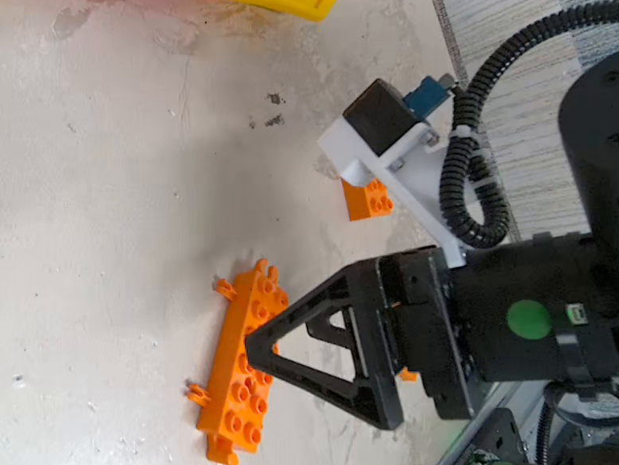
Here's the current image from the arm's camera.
Is it more than 170 mm from the camera to the table at (38, 204)?
a. Yes b. No
a
does the point at (422, 209) sit further than 200 mm away from the lens
a. Yes b. No
a
At what distance from the camera does the point at (503, 446) appear?
a. 600 mm b. 1031 mm
a
Please report the distance between the lens and the point at (67, 12).
a. 284 mm b. 159 mm c. 90 mm
a
What depth would a depth sensor at the camera report for the point at (62, 351)?
a. 254 mm b. 126 mm
a
Depth of the point at (577, 246) from the viewer?
a. 269 mm b. 125 mm c. 576 mm d. 1237 mm
a
If you stretched a string from the point at (467, 377) straight to the point at (503, 446), how long would it be?
a. 792 mm b. 376 mm
b
how far away is the point at (62, 351) from the point at (67, 12)
a. 358 mm b. 182 mm c. 704 mm
b
